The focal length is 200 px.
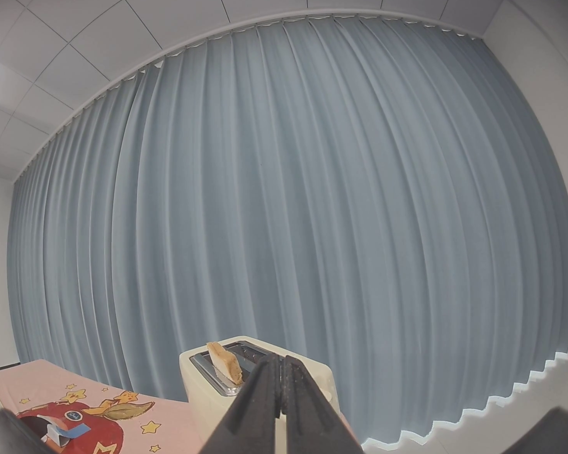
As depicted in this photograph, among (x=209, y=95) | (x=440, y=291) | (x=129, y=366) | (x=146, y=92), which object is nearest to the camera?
(x=440, y=291)

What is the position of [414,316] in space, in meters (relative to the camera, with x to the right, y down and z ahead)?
(0.569, 0.372, 0.722)

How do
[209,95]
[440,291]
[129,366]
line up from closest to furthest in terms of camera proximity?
[440,291] < [129,366] < [209,95]

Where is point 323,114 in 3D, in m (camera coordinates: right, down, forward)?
(0.198, -0.576, 0.953)

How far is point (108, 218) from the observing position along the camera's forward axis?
0.984m

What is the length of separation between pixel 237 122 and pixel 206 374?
1.105 meters

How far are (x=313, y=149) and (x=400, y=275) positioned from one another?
691mm

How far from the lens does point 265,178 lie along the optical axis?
38.21 inches

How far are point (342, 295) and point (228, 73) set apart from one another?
1.478 meters

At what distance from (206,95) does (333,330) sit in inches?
57.70

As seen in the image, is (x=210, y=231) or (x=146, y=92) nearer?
(x=210, y=231)

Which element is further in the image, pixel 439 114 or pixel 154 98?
pixel 154 98

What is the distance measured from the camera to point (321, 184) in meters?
0.899

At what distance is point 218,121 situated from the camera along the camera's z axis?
1075 mm

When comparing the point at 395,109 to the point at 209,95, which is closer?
the point at 395,109

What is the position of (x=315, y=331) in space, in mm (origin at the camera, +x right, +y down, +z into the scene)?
(132, 433, 764)

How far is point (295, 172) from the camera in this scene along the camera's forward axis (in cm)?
92.6

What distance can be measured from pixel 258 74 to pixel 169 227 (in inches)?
40.82

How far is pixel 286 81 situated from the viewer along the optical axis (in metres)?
1.058

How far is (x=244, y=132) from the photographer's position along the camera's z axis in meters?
1.009

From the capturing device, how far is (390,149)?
34.16 inches

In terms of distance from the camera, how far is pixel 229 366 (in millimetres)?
164

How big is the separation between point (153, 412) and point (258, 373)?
45.9 centimetres
